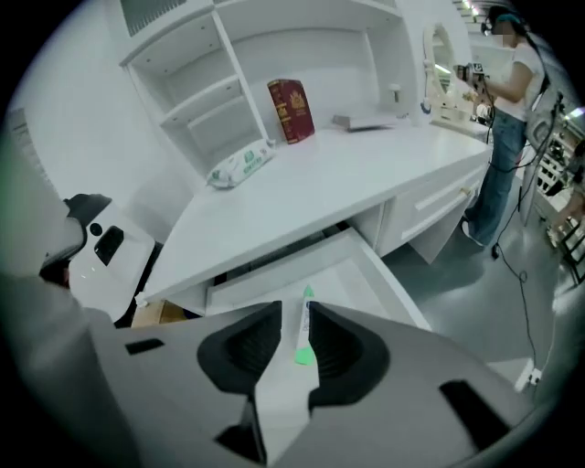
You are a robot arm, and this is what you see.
the spot at pixel (308, 210) observed depth (cm): 15.1
distant one of the spot at pixel (355, 176), the spot at pixel (345, 251): spot at pixel (345, 251)
estimated depth of the spot at pixel (246, 303) (cm): 30.8
